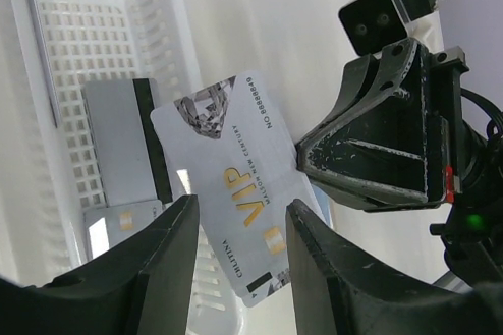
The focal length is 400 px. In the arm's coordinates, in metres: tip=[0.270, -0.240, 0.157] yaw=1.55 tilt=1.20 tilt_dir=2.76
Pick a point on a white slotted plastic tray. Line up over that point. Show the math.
White slotted plastic tray: at (106, 19)
Spot straight below the gripper: (205, 211)
Error right in the image: about -0.004 m
Error up in the image: about 0.134 m
Image right, in the arm's axes = (cos(yaw), sin(yaw)) = (cos(1.55), sin(1.55)) = (0.021, 1.000)
Image up, in the arm's axes = (-sin(yaw), cos(yaw)) = (-1.000, 0.021)
Move = error right * image right + error up * image up = -0.004 * (0.021, 1.000) + 0.134 * (-1.000, 0.021) = (-0.134, -0.001) m
New position = tip + move = (0.270, -0.240) + (-0.134, -0.001) = (0.136, -0.241) m
Distance to move = sqrt((-0.134)^2 + (-0.001)^2) = 0.134 m
Lined up before moving (within 0.02 m)? 0.134 >= 0.02, so no
